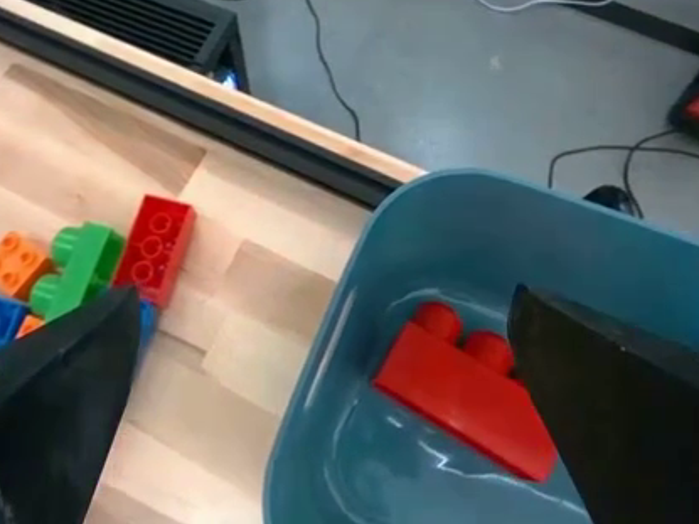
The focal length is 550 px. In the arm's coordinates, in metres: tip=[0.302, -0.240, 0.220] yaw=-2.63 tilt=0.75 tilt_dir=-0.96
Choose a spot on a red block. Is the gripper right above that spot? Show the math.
Red block: at (162, 229)
Where the gripper would land: (337, 394)
Gap right in the picture ~ -0.107 m
Gap up in the picture ~ 0.100 m
Picture right, in the arm's axes = (cos(yaw), sin(yaw)) = (cos(-2.63), sin(-2.63)) = (-0.872, -0.490)
Picture up, in the arm's axes = (-sin(yaw), cos(yaw)) = (0.490, -0.872)
Move = gap right * picture right + gap up * picture up = -0.107 * (-0.872, -0.490) + 0.100 * (0.490, -0.872) = (0.142, -0.035) m
Target = tip + move = (0.302, -0.240) + (0.142, -0.035) = (0.444, -0.275) m
Length of the move = sqrt(0.142**2 + (-0.035)**2) = 0.146 m
Lined up (within 0.02 m)? 0.146 >= 0.02, so no
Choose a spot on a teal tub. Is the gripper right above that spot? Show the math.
Teal tub: at (474, 233)
Where the gripper would land: (337, 394)
Gap right in the picture ~ 0.069 m
Gap up in the picture ~ 0.072 m
Picture right, in the arm's axes = (cos(yaw), sin(yaw)) = (cos(-2.63), sin(-2.63)) = (-0.872, -0.490)
Picture up, in the arm's axes = (-sin(yaw), cos(yaw)) = (0.490, -0.872)
Move = gap right * picture right + gap up * picture up = 0.069 * (-0.872, -0.490) + 0.072 * (0.490, -0.872) = (-0.025, -0.097) m
Target = tip + move = (0.302, -0.240) + (-0.025, -0.097) = (0.277, -0.337) m
Length of the move = sqrt((-0.025)**2 + (-0.097)**2) = 0.100 m
Lined up (within 0.02 m)? 0.100 >= 0.02, so no
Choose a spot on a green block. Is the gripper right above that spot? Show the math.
Green block: at (88, 246)
Where the gripper would land: (337, 394)
Gap right in the picture ~ -0.146 m
Gap up in the picture ~ 0.084 m
Picture right, in the arm's axes = (cos(yaw), sin(yaw)) = (cos(-2.63), sin(-2.63)) = (-0.872, -0.490)
Picture up, in the arm's axes = (-sin(yaw), cos(yaw)) = (0.490, -0.872)
Move = gap right * picture right + gap up * picture up = -0.146 * (-0.872, -0.490) + 0.084 * (0.490, -0.872) = (0.168, -0.002) m
Target = tip + move = (0.302, -0.240) + (0.168, -0.002) = (0.470, -0.242) m
Length of the move = sqrt(0.168**2 + (-0.002)**2) = 0.168 m
Lined up (within 0.02 m)? 0.168 >= 0.02, so no
